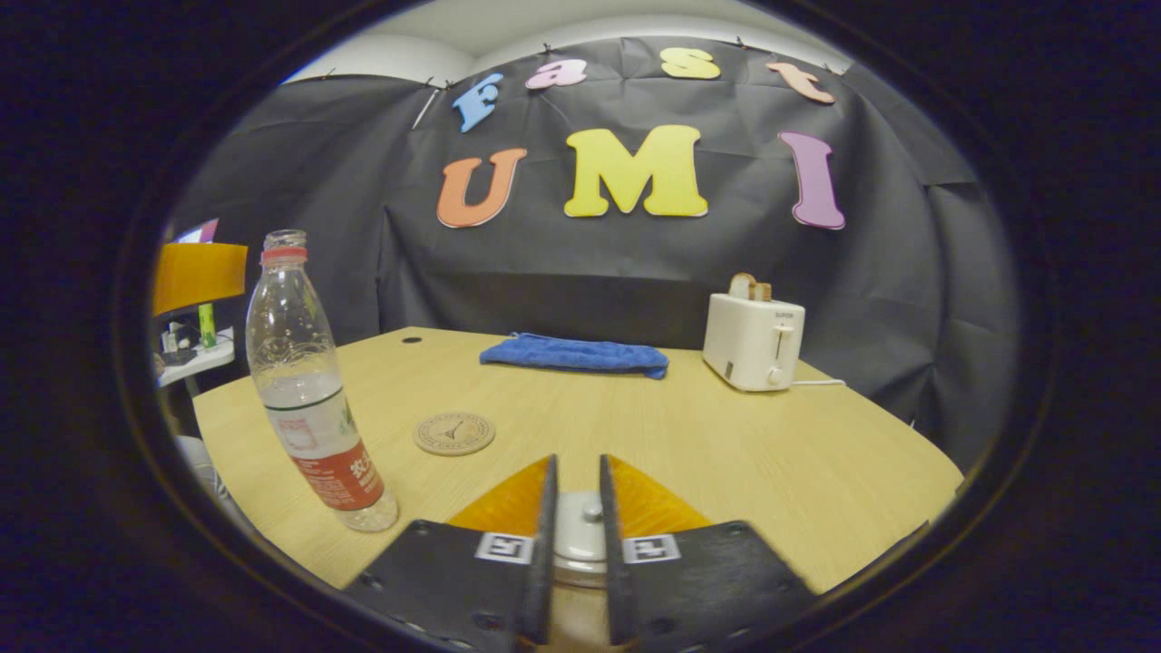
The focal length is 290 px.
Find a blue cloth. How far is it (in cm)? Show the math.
Location: (533, 350)
Edge pixels: (492, 347), (668, 362)
Apparent size = sqrt((668 - 492)^2 + (362 - 347)^2) = 177 px
Real size: about 35.2 cm
Distance from the camera = focal length * real size / apparent size = 290 * 35.2 / 177 = 57.7 cm
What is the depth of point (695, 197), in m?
0.58
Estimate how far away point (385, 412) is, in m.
0.30
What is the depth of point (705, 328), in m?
0.64
